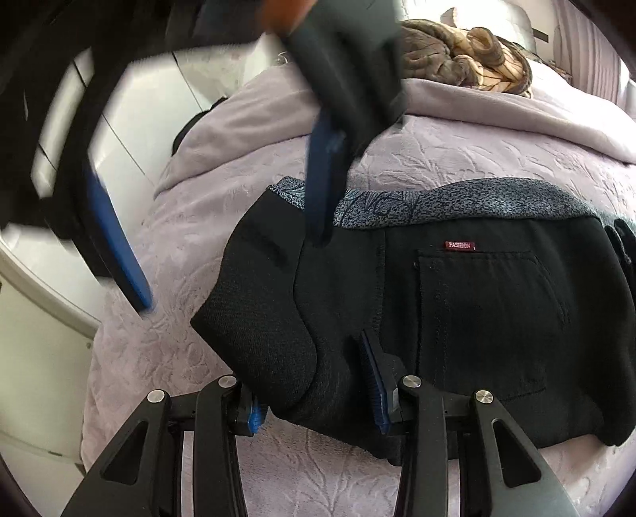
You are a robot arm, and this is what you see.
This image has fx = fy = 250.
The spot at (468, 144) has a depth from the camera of 20.6 centimetres.
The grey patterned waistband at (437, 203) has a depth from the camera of 13.8 centimetres.
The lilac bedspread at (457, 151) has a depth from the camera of 19.8 centimetres.
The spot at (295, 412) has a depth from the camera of 8.1 centimetres.
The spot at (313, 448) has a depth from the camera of 10.6 centimetres.
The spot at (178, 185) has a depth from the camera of 30.2 centimetres.
